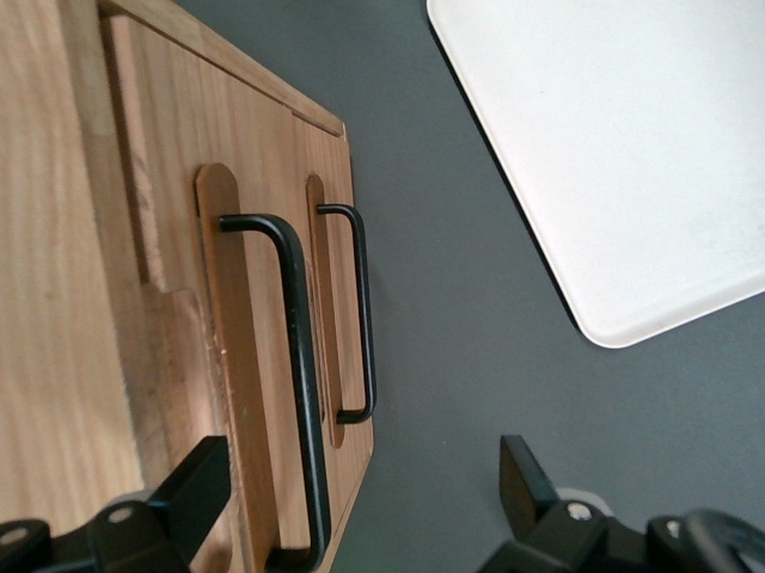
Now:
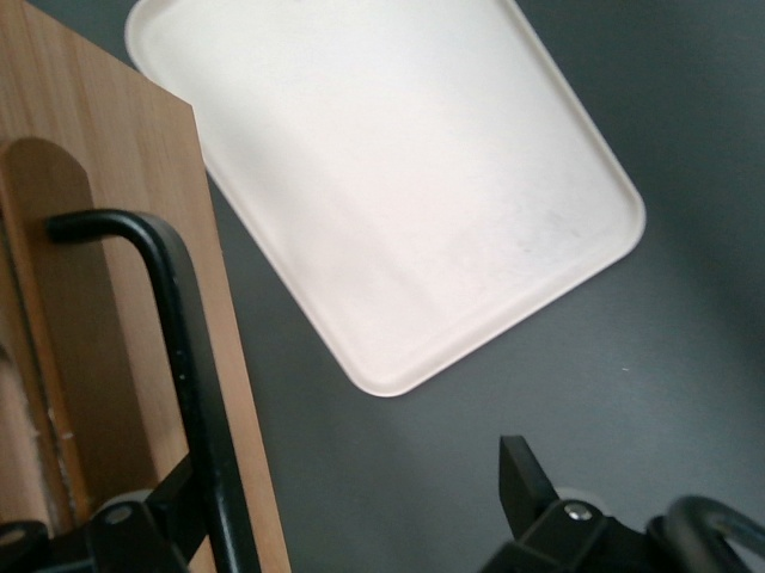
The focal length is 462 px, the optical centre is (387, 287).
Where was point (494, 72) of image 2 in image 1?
out of view
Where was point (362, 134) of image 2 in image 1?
[631, 112]
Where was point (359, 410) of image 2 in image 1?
[577, 357]
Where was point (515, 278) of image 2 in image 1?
[749, 258]
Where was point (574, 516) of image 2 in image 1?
on the gripper
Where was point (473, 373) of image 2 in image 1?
[691, 337]
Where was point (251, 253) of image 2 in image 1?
[505, 209]
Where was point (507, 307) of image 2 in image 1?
[736, 282]
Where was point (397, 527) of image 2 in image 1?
[591, 461]
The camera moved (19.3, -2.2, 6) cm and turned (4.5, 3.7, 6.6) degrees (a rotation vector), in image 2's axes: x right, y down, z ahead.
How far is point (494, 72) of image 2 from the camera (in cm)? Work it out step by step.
In image 1: out of view, so can't triangulate
Depth ~ 35.9 cm
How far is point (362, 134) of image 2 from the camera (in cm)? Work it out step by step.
In image 1: (631, 112)
Lens distortion: small
Corrected for the turn = (631, 112) rotated by (-4.5, -3.7, -6.6) degrees = (570, 133)
Parallax in x = 570 - 362 = 208 px
Pixels from centre = 570 - 387 = 183 px
Depth = (focal length * move right - pixels from centre * move ahead) / parallax = (462 * 19.3 - 183 * 6) / 208 = (8916.6 - 1098) / 208 = 7818.6 / 208 = 37.6 cm
